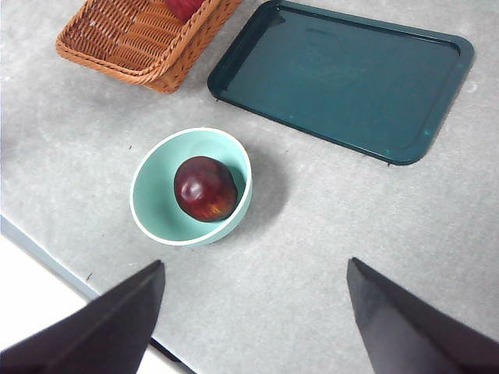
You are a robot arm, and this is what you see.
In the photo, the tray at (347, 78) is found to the right of the gripper.
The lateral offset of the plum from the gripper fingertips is 4.7 centimeters left.
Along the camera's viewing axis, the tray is 39.4 centimeters out.
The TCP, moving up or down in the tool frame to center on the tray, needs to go 4.2 centimeters up.
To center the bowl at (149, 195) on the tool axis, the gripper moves 10.7 centimeters left and 6.4 centimeters down.
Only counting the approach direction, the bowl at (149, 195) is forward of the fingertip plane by 22.0 centimeters.
